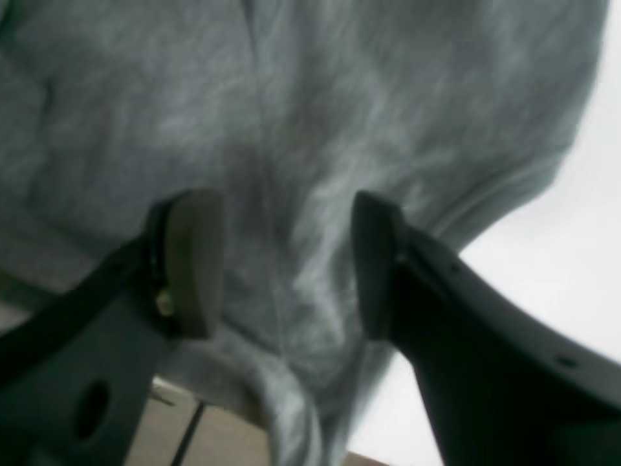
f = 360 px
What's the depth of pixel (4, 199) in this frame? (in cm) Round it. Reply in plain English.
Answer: 17 centimetres, roughly.
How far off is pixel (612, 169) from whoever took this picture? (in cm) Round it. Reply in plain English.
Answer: Pixel (612, 169) sits about 18 centimetres away.
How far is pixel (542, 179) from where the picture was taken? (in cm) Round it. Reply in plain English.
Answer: That's 18 centimetres.
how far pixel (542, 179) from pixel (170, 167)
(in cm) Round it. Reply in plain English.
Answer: They're about 19 centimetres apart.
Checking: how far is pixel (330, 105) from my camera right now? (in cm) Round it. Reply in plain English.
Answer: Pixel (330, 105) sits about 17 centimetres away.
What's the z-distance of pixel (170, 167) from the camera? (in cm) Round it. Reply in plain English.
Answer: Approximately 18 centimetres.
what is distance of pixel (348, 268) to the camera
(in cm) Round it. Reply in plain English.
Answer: The camera is 19 centimetres from pixel (348, 268).
